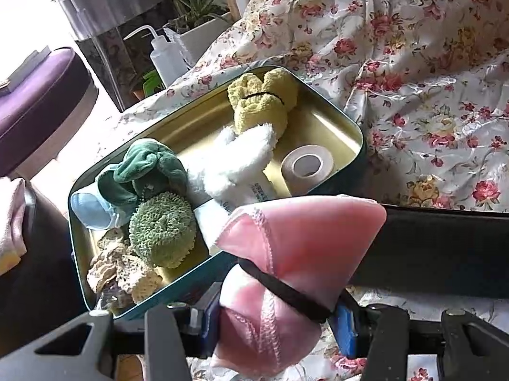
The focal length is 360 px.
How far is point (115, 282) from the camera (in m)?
0.289
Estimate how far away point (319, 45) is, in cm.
41.4
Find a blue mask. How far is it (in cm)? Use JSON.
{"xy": [90, 206], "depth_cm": 33.4}
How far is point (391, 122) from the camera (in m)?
0.350
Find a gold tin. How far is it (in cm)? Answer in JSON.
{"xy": [345, 122], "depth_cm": 33.1}
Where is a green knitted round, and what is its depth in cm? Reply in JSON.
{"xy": [163, 228], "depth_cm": 29.0}
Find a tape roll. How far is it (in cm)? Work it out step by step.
Location: (308, 166)
Endpoints: (284, 179), (332, 155)
Apparent size = sqrt((332 - 284)^2 + (179 - 155)^2) = 54 px
Actual size ≈ 4.8 cm
Depth = focal length * actual size / apparent size = 360 * 4.8 / 54 = 32.0 cm
